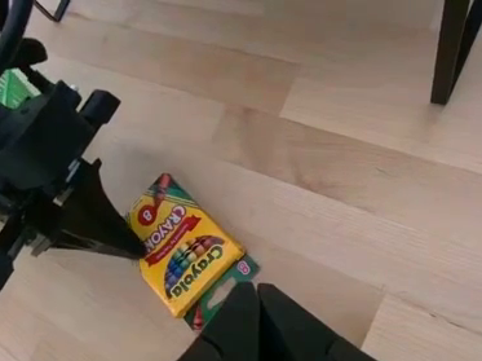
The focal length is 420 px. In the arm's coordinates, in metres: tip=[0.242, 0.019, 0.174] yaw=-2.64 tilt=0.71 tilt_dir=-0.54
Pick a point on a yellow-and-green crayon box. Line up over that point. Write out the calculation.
Yellow-and-green crayon box: pixel (185, 263)
Spot straight below the gripper: (350, 319)
Offset right in the picture: about -0.110 m
Offset up in the picture: about 0.040 m
Picture right, in the arm's axes = (cos(yaw), sin(yaw)) = (cos(-2.64), sin(-2.64)) = (-0.877, -0.481)
Picture up, in the arm's axes = (-sin(yaw), cos(yaw)) = (0.481, -0.877)
Move = offset right * picture right + offset up * picture up = -0.110 * (-0.877, -0.481) + 0.040 * (0.481, -0.877) = (0.116, 0.018) m
Goal = tip + move = (0.242, 0.019) + (0.116, 0.018) = (0.358, 0.037) m
Length of the move = sqrt(0.116^2 + 0.018^2) = 0.117 m
Lined up to begin with (within 0.02 m)? 0.117 >= 0.02, so no
